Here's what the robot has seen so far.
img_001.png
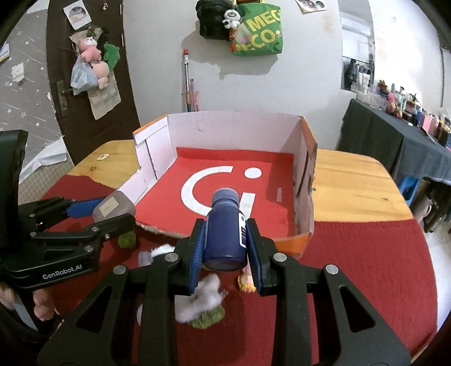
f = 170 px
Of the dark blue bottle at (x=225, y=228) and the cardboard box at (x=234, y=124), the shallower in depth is the dark blue bottle.
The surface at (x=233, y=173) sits 337 millimeters from the camera.
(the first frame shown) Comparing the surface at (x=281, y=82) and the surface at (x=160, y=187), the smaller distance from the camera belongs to the surface at (x=160, y=187).
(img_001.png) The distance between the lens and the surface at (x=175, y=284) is 61 millimeters.
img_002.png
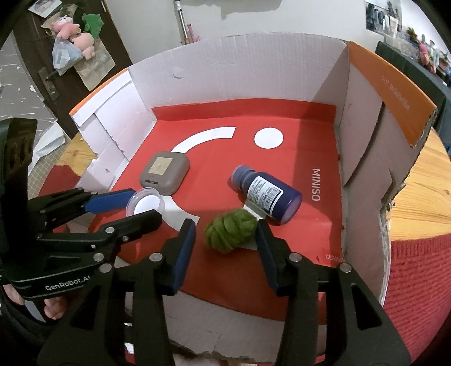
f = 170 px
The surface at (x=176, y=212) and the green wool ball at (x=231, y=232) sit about 66 millimeters from each other.
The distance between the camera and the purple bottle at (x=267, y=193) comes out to 119 millimeters.
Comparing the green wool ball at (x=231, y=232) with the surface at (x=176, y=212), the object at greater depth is the surface at (x=176, y=212).
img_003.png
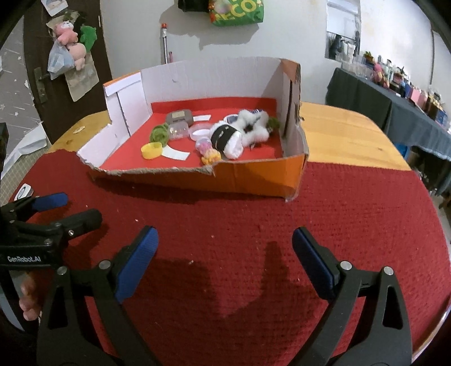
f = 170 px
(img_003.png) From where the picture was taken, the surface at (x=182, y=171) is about 134 millimeters away.
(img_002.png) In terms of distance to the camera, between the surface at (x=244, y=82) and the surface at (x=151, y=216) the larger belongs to the surface at (x=244, y=82).
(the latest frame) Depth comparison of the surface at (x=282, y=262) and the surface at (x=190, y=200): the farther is the surface at (x=190, y=200).
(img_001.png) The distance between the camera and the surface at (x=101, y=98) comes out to 985 millimeters.
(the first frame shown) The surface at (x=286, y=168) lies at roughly 328 millimeters from the camera.
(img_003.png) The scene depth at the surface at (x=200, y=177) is 144 millimeters.
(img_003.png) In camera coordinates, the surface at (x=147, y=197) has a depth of 179 millimeters.
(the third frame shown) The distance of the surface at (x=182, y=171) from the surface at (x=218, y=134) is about 95 millimeters.
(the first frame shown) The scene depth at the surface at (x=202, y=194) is 294 millimeters.
